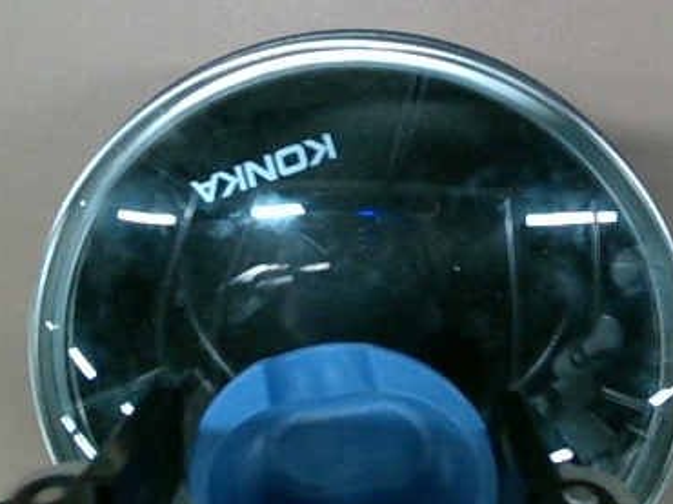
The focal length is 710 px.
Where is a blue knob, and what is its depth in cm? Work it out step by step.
Location: (344, 453)
Edges: (190, 461), (495, 461)
Size in the image = 495 - 190 = 305 px
Real size ≈ 6.0 cm
Distance = focal length · real size / size in the image = 710 · 6.0 / 305 = 14.0 cm
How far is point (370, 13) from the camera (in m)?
0.252
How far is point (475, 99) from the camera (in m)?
0.173
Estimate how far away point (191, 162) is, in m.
0.174
